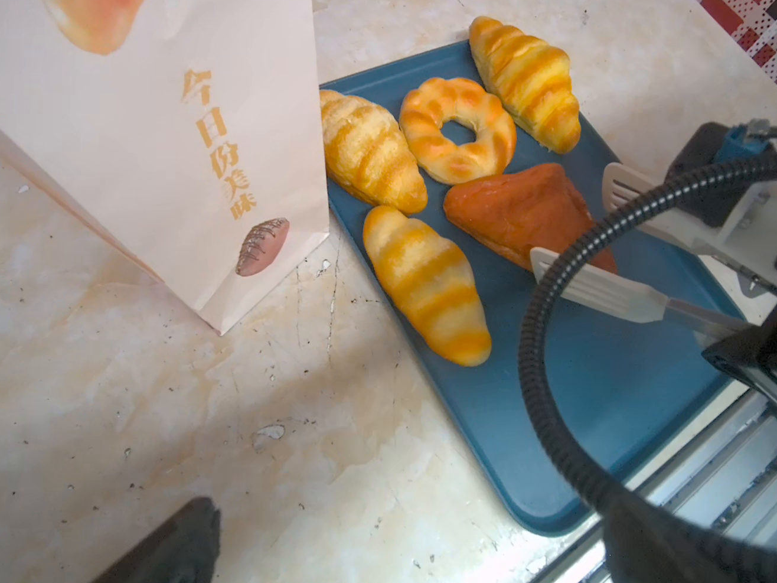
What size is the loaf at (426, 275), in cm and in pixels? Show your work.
Real size: about 13.0 cm
Edge pixels: (378, 206), (485, 359)
Apparent size = sqrt((485 - 378)^2 + (359 - 206)^2) = 187 px
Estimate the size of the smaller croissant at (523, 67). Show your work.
Real size: about 14.8 cm
Edge pixels: (479, 16), (580, 134)
Apparent size = sqrt((580 - 479)^2 + (134 - 16)^2) = 155 px
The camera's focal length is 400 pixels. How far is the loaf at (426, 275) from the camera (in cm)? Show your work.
Distance = focal length * real size / apparent size = 400 * 13.0 / 187 = 27.8 cm
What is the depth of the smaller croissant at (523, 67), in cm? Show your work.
Distance = focal length * real size / apparent size = 400 * 14.8 / 155 = 38.2 cm
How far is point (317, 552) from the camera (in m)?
0.240
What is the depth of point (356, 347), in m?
0.289
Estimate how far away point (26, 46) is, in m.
0.097
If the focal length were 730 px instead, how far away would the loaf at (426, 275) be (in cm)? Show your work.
Distance = focal length * real size / apparent size = 730 * 13.0 / 187 = 50.7 cm
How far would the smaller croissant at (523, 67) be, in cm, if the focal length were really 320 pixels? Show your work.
Distance = focal length * real size / apparent size = 320 * 14.8 / 155 = 30.6 cm
